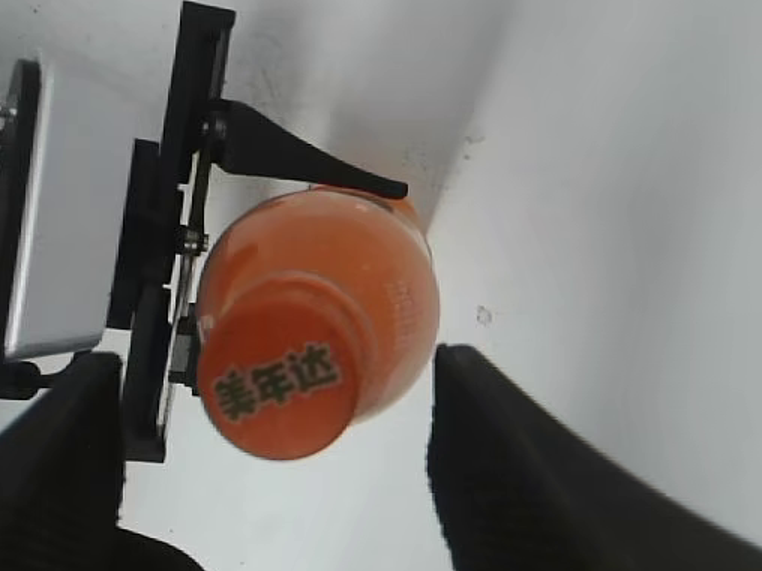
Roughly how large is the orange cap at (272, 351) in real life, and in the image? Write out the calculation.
True size ≈ 3.1 cm
Endpoints: (243, 294), (321, 449)
Apparent size = √((321 - 243)² + (449 - 294)²) = 174 px
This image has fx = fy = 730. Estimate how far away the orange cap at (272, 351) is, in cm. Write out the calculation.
Distance from the camera = focal length · true size / apparent size = 730 · 3.1 / 174 = 13.0 cm
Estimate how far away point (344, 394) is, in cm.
12.4
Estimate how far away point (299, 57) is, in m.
0.35
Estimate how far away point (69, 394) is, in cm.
10.0
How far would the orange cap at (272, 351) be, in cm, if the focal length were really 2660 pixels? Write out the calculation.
Distance from the camera = focal length · true size / apparent size = 2660 · 3.1 / 174 = 47.4 cm
